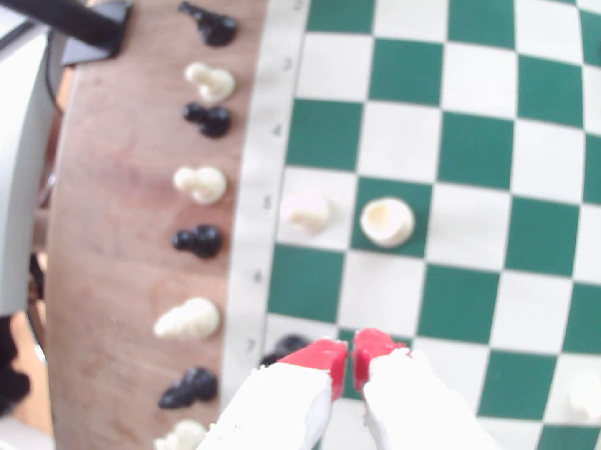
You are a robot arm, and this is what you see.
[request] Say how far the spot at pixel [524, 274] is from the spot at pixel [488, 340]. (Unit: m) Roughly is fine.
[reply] 0.04m
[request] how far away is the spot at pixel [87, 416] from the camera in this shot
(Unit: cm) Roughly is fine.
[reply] I'd say 30cm.
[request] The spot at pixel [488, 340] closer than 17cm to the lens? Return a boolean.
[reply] False
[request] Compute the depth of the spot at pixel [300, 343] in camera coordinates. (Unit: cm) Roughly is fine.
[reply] The camera is 25cm from the spot at pixel [300, 343].
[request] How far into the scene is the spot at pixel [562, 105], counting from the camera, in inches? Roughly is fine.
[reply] About 9in from the camera.
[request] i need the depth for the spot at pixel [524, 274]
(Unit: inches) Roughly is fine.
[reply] It's 9in away.
